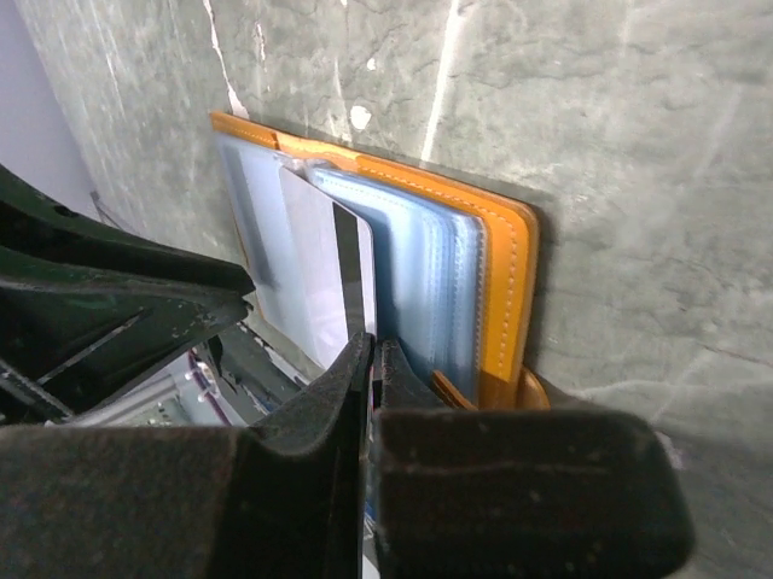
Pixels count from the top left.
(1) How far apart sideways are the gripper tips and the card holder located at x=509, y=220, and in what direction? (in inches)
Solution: right 1.0
